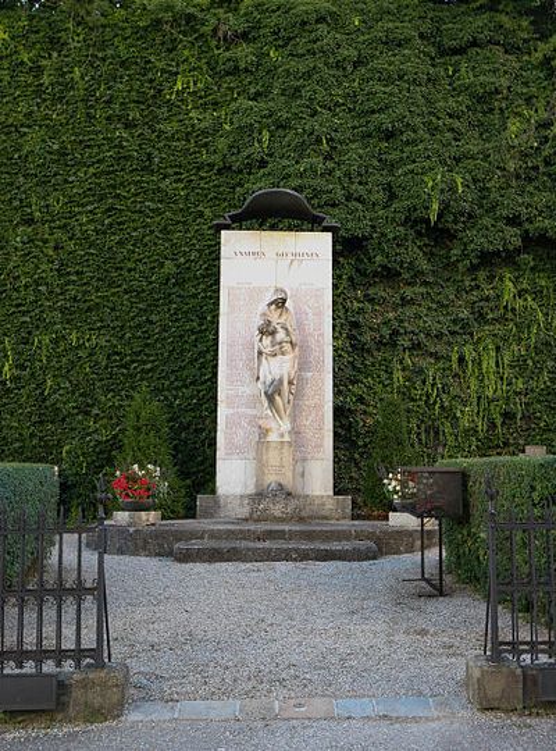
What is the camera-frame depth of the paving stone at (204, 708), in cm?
399.2
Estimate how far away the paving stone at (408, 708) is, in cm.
398.5
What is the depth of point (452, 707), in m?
4.008
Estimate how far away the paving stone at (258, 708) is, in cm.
401.6
